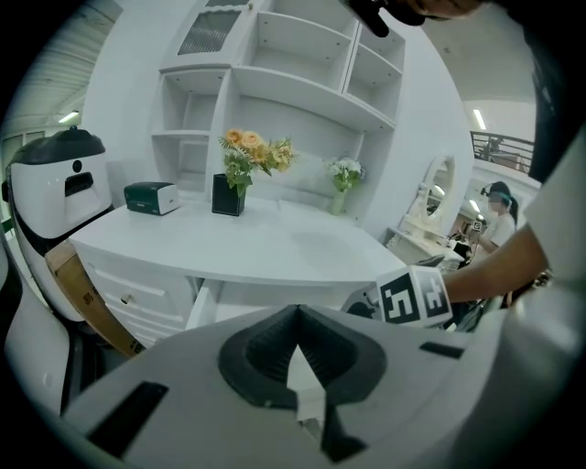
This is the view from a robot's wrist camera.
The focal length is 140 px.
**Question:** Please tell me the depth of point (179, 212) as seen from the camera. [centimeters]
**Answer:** 35.1

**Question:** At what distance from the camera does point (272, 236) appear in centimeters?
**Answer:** 36.0

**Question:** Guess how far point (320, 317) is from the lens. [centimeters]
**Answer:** 8.5

